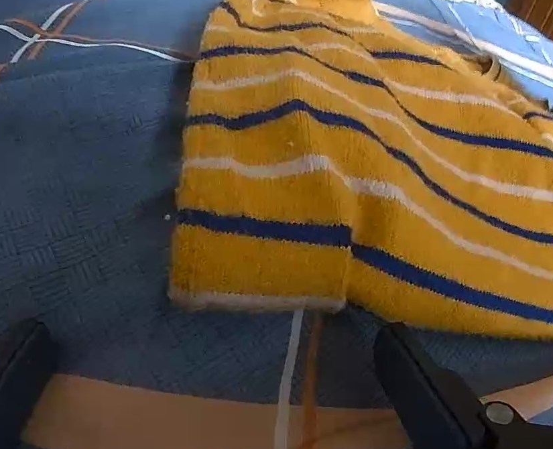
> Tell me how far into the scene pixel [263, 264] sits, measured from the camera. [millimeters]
116 mm
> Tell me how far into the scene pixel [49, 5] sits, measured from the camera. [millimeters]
211 mm
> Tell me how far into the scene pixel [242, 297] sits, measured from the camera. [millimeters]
115 mm
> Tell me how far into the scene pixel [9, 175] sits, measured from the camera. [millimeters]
124 mm
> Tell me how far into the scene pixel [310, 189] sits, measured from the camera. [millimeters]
123 mm
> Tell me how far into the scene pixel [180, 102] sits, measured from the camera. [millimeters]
176 mm
